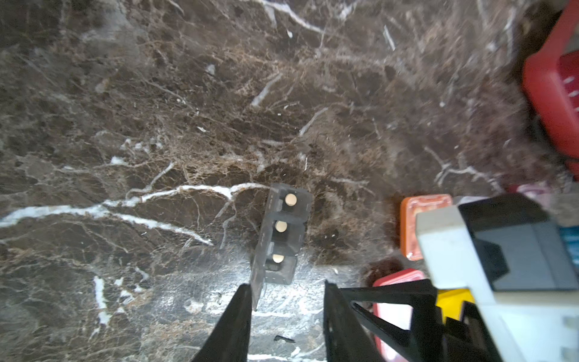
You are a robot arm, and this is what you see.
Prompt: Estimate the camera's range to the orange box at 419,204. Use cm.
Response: 23.2 centimetres

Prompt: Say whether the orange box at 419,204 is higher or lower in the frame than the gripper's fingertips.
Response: higher

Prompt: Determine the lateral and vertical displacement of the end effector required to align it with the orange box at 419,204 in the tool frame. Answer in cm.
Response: right: 15.2 centimetres / down: 3.9 centimetres

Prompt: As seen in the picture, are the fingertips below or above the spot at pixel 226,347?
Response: above

